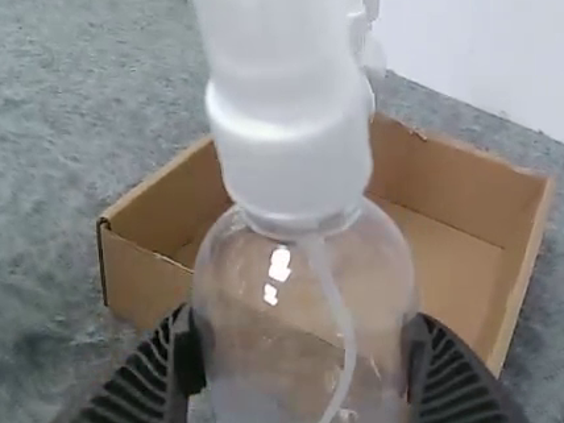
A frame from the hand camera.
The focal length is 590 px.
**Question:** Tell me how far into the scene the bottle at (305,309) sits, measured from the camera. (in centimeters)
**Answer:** Looks like 11 cm.

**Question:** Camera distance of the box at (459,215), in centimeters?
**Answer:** I'd estimate 32 cm.

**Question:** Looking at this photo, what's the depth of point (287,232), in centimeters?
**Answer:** Estimated at 10 cm.

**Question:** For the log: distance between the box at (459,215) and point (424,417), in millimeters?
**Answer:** roughly 234 mm

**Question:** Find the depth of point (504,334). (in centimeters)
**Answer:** 20 cm, roughly.

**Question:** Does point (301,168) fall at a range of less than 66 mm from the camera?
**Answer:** no

